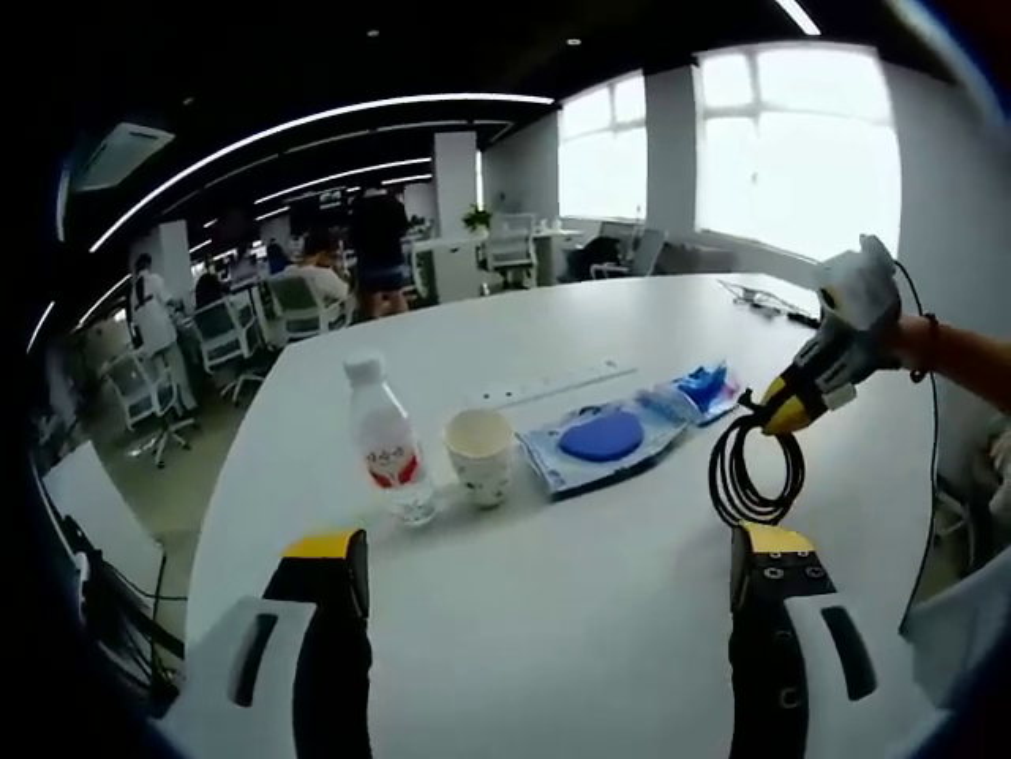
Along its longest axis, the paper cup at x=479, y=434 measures four inches.
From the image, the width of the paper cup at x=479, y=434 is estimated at two inches.
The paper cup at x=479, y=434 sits thirteen inches from the camera.
